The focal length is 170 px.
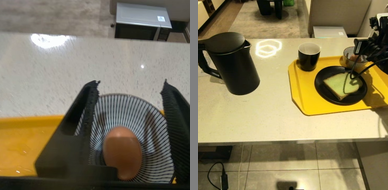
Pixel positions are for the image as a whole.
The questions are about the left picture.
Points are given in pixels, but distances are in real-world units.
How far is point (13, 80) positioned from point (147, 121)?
211mm

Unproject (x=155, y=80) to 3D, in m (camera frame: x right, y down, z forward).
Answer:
(0.102, -0.024, 0.279)

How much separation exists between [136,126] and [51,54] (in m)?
0.206

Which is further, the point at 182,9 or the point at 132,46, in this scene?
the point at 182,9

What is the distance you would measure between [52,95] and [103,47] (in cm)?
13.7

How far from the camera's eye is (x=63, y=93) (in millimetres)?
260

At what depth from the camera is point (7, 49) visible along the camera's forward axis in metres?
0.314

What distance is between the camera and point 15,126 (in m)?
0.218

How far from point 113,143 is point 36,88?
157mm

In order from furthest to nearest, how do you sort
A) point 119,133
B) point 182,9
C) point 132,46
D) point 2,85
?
1. point 182,9
2. point 132,46
3. point 2,85
4. point 119,133

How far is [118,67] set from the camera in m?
0.295

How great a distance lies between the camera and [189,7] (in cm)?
147.6

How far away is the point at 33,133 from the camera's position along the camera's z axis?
0.713ft

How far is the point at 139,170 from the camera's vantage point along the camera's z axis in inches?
6.35

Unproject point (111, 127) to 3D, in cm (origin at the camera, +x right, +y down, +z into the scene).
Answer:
(1.8, 3.6, 18.4)

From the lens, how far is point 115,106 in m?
0.185

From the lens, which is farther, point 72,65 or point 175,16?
point 175,16
